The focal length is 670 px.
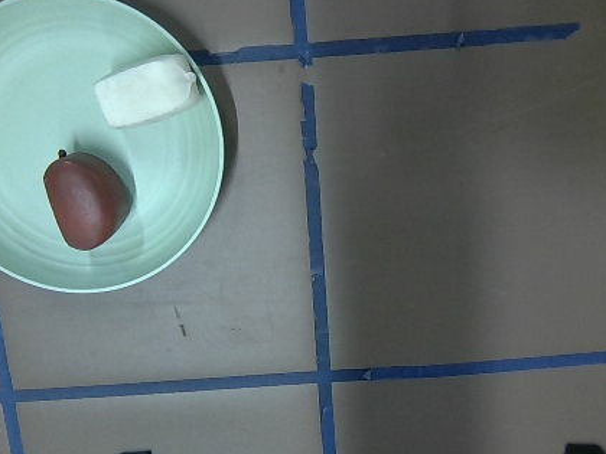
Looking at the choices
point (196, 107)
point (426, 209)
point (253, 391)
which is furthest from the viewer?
point (253, 391)

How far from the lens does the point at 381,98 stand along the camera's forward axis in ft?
1.500

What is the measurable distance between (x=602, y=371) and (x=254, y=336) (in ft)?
0.862

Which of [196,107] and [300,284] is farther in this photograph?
[300,284]

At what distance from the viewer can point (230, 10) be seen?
1.456 ft

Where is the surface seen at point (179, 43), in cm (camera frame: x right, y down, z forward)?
(-8.3, -12.3, 44.9)

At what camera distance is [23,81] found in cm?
45.0

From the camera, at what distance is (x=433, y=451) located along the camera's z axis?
519 millimetres

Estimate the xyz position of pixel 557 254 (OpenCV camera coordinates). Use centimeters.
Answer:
(18.4, 2.0, 48.3)

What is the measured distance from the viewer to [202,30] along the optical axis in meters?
0.447

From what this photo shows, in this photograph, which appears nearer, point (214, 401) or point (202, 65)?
point (202, 65)

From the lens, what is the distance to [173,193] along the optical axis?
1.524 ft

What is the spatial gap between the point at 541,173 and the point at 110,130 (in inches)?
11.83

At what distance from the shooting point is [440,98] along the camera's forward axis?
1.500 feet

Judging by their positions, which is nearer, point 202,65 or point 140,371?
point 202,65

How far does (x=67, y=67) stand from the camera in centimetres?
44.8

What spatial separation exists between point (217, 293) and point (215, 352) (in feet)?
0.153

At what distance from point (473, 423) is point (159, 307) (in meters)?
0.255

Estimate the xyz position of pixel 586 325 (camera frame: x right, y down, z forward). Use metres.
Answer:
(0.210, 0.073, 0.495)

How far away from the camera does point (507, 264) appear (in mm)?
485

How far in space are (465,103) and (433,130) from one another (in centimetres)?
2.8

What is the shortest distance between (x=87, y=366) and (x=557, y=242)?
0.358 meters

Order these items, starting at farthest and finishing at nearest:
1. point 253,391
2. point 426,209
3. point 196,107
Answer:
point 253,391, point 426,209, point 196,107
